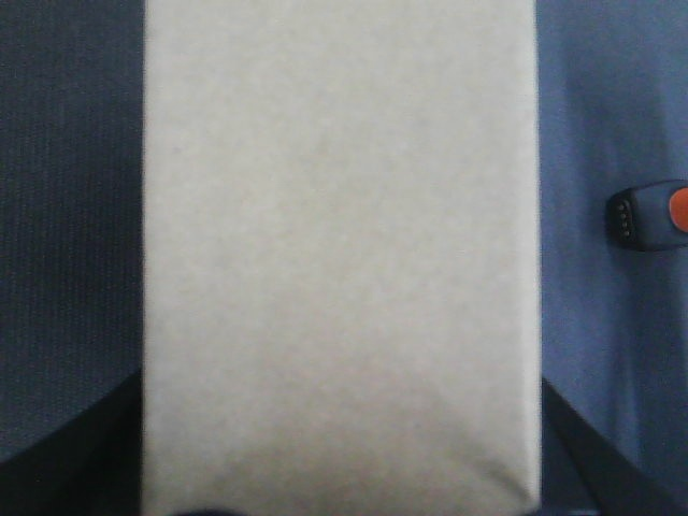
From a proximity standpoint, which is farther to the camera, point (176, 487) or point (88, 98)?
point (88, 98)

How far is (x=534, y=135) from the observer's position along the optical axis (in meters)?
0.08

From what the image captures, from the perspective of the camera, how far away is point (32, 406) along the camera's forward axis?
0.22 meters

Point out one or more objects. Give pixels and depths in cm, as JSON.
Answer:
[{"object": "package", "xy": [341, 238], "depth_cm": 7.6}]

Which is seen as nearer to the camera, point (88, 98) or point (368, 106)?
point (368, 106)

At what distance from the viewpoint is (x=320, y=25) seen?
0.08 m

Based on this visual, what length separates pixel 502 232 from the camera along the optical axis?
0.07 metres

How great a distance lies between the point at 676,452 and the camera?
1.333 feet

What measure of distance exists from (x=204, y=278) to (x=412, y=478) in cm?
4.0

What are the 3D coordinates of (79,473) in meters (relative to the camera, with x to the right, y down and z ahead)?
(-0.032, 0.030, 0.068)

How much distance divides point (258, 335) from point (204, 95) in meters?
0.04

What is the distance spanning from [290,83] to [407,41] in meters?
0.02

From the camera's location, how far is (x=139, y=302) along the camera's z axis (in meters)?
0.22

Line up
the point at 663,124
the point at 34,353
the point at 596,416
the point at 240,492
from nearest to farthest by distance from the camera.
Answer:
the point at 240,492
the point at 34,353
the point at 596,416
the point at 663,124

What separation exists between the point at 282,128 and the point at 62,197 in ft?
0.62

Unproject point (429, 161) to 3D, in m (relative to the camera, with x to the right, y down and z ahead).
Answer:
(0.014, -0.011, 0.076)

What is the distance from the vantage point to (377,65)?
0.08 m

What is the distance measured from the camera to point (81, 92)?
240 millimetres
